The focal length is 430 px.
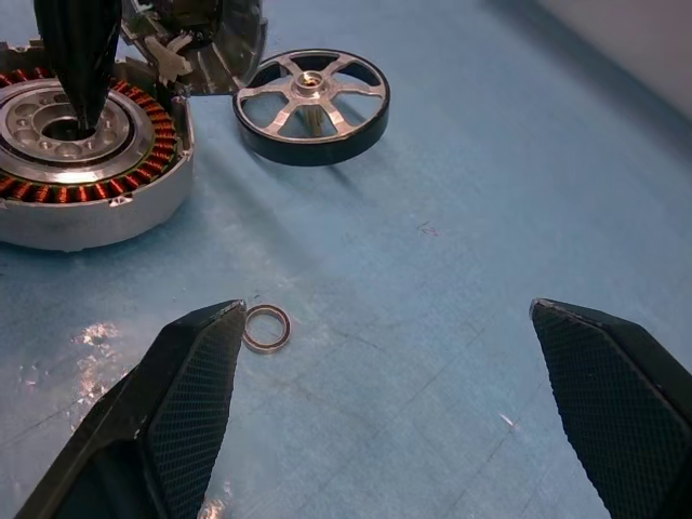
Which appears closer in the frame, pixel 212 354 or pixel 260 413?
pixel 212 354

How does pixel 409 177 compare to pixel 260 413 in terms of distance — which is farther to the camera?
pixel 409 177

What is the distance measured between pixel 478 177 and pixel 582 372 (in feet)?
0.702

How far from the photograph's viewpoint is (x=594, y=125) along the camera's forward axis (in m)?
0.368

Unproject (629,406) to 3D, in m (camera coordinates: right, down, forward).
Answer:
(0.047, 0.024, 0.069)

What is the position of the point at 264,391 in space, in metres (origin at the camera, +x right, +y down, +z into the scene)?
(-0.029, 0.050, 0.162)

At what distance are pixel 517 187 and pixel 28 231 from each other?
0.879 ft

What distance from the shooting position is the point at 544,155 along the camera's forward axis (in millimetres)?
318

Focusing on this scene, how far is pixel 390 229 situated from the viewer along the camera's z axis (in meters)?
0.228

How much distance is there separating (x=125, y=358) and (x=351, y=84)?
0.175 meters

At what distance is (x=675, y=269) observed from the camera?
11.37 inches

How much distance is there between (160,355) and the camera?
73mm

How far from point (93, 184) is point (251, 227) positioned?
6.8 centimetres

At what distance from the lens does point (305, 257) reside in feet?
0.662

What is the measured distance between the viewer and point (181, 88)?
185 millimetres

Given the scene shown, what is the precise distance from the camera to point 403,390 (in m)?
0.179

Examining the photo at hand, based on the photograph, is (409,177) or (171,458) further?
(409,177)

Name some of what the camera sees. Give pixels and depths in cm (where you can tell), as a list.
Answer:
- lid (211,43): 16.6 cm
- small ring (267,327)
- spoked rotor (311,103): 22.3 cm
